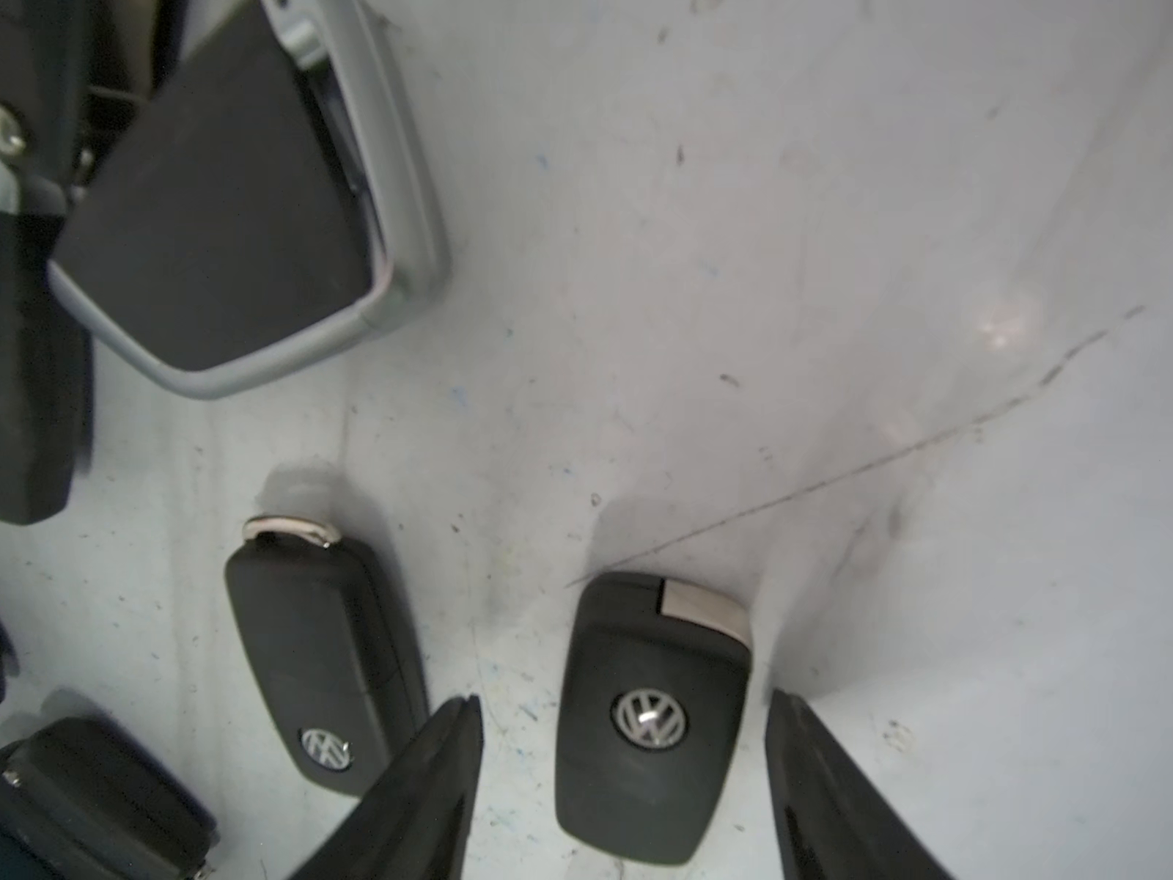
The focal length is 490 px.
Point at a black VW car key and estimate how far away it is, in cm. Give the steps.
Pixel: (323, 625)
Endpoints: (255, 677), (407, 617)
Size in the image = √((407 − 255)² + (677 − 617)²) = 163 px
Real size ≈ 3.5 cm
Depth = focal length × real size / size in the image = 490 × 3.5 / 163 = 10.5 cm
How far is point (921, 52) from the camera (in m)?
0.060
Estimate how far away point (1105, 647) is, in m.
0.082
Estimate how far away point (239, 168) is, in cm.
7.0
